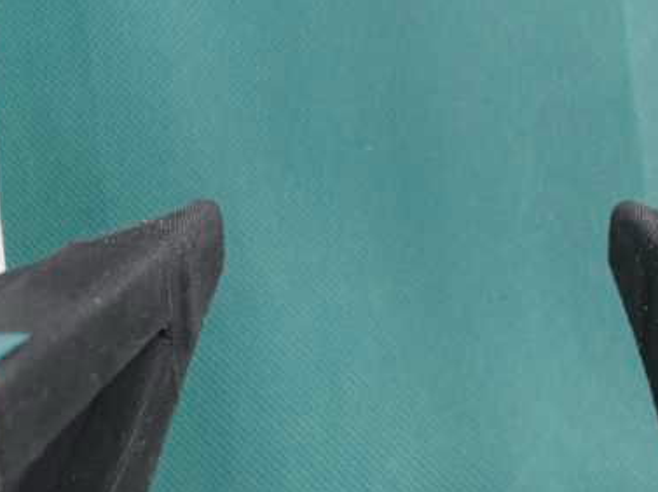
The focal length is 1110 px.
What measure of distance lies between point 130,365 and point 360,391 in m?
0.11

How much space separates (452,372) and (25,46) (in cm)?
12.4

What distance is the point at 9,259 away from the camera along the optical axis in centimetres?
25.7

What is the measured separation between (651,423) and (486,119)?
0.08m

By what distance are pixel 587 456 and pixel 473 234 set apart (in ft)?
0.18

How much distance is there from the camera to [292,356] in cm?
25.3

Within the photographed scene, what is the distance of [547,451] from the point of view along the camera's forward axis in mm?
249

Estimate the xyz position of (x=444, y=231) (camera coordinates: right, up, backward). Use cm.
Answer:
(2.6, 0.3, -25.3)

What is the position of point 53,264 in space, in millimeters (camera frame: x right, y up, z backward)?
(-32, -2, -133)

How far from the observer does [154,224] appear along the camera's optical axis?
5.93 inches

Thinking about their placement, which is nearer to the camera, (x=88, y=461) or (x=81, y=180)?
(x=88, y=461)

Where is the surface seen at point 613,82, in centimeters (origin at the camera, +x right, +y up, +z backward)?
(6.6, 3.8, -25.4)

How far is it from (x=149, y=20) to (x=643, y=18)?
0.379ft

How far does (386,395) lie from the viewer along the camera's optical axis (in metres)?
0.25

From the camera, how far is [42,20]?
0.855 feet

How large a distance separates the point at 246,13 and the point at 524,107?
68 millimetres

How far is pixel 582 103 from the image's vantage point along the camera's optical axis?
0.832ft

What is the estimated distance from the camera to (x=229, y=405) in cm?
25.3

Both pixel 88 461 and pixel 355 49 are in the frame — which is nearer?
pixel 88 461

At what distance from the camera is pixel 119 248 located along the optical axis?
14.0 centimetres

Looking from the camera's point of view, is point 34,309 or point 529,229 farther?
point 529,229
